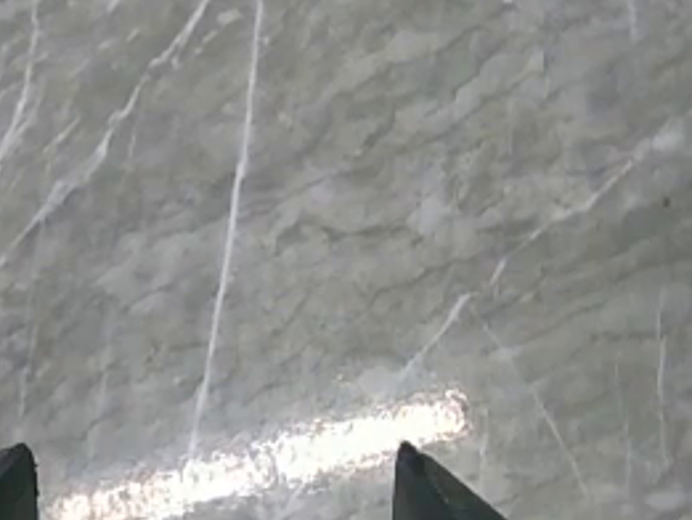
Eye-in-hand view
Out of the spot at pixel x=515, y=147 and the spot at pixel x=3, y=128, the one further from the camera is the spot at pixel x=3, y=128.
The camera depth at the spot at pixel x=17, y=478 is 13.5cm.
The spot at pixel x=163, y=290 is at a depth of 36.0cm.
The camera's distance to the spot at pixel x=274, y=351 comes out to 34.1cm.
